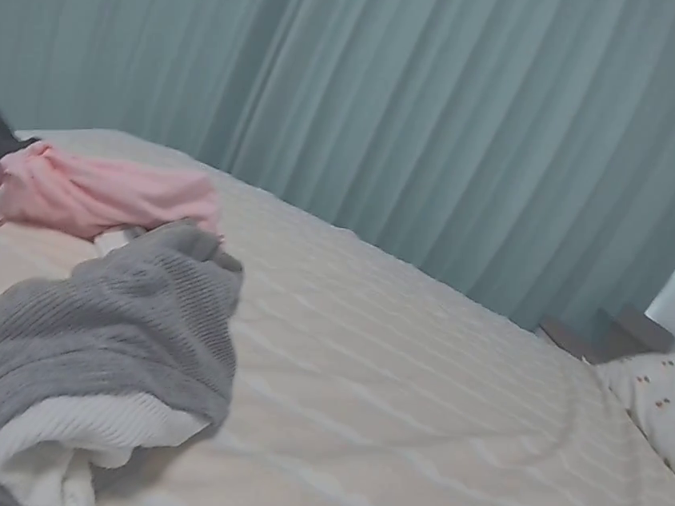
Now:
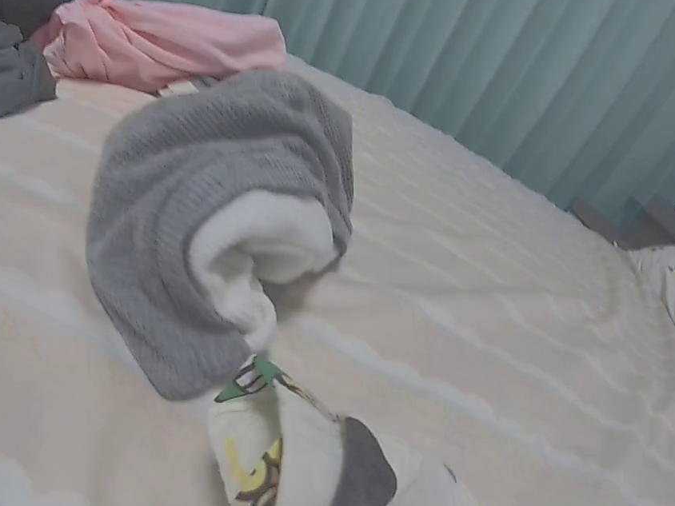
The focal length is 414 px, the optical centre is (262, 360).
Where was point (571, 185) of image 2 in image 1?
[539, 302]
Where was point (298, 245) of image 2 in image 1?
[102, 444]
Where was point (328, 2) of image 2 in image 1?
[299, 137]
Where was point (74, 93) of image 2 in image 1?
[13, 238]
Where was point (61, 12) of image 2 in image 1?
[4, 162]
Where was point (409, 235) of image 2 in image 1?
[319, 388]
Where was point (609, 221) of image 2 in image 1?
[579, 335]
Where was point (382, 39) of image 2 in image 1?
[350, 171]
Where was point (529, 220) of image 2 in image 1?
[482, 348]
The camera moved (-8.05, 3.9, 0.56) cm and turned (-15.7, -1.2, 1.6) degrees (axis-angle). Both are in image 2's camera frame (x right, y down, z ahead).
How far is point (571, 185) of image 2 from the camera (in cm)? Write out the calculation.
Match in image 1: (539, 302)
Lens distortion: too large to triangulate
Depth by eye ~ 126.4 cm
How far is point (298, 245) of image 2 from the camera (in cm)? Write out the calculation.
Match in image 1: (102, 444)
Lens distortion: too large to triangulate
Depth by eye ~ 17.5 cm
